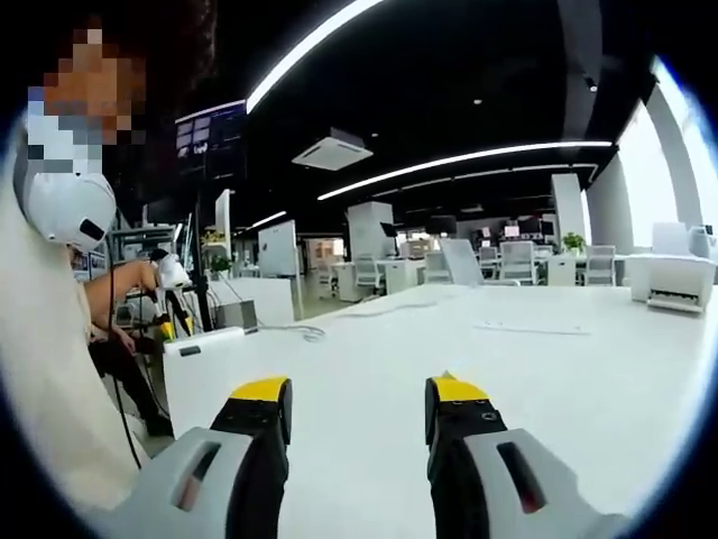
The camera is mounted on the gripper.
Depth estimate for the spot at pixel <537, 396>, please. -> About 19.6 centimeters.
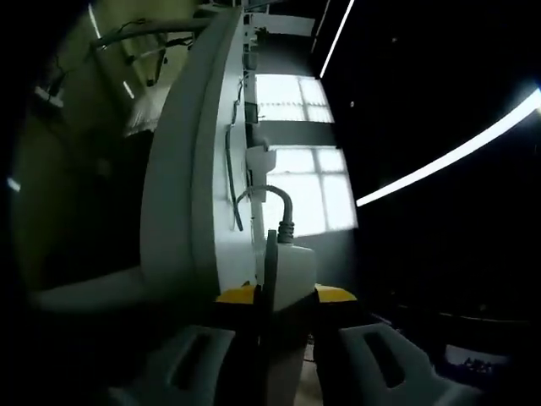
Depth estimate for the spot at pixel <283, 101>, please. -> About 343.7 centimeters.
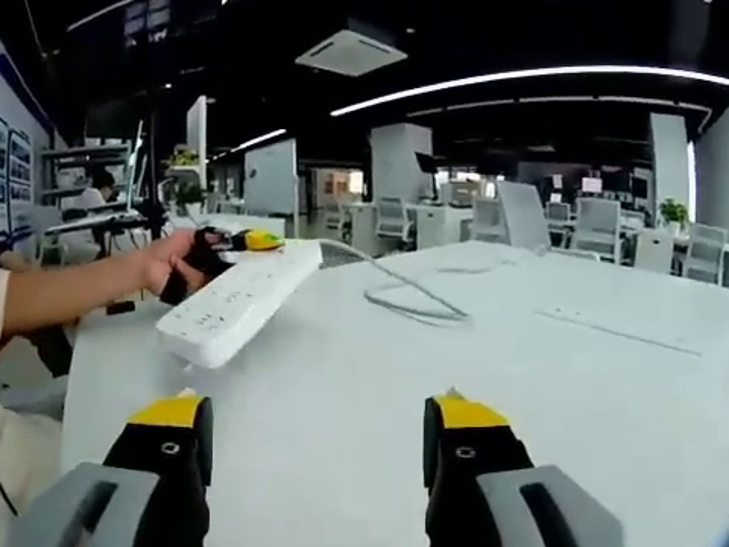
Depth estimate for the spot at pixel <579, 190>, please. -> About 449.4 centimeters.
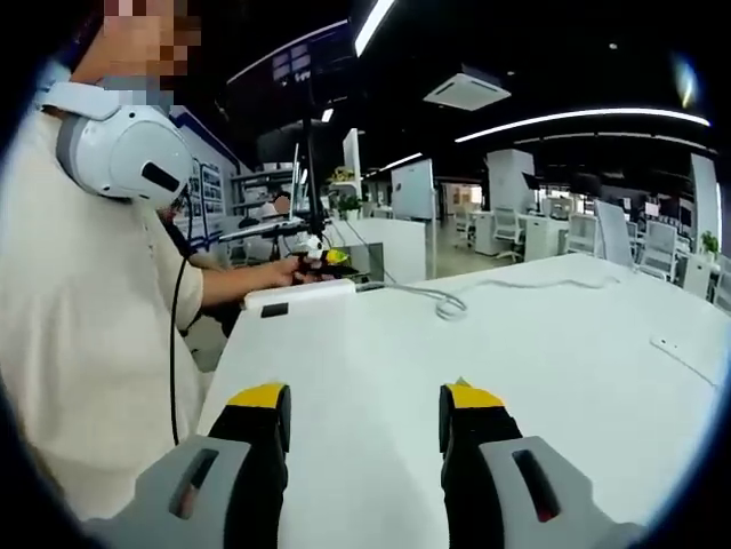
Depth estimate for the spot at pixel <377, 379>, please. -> About 22.8 centimeters.
